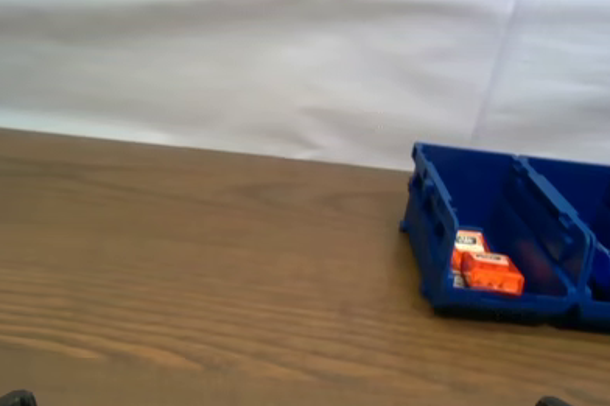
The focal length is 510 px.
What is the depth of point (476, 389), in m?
0.33
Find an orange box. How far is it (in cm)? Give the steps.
Position in the image: (490, 271)
Opposite edges: (463, 267), (523, 277)
Size in the image = √((523 - 463)² + (277 - 267)²) = 61 px
Physical size ≈ 4.6 cm
Depth = focal length × physical size / size in the image = 510 × 4.6 / 61 = 38.5 cm
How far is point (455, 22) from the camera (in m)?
0.53
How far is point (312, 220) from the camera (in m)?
0.49
